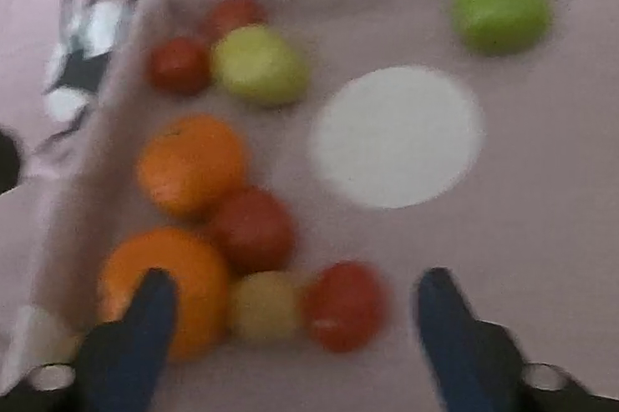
the orange @ column 196, row 162 distance from viewpoint:
18.2 cm.
the orange @ column 196, row 162 width, estimated:
4.1 cm.
depth of the brighter green oval fruit @ column 502, row 11:
20.0 cm.
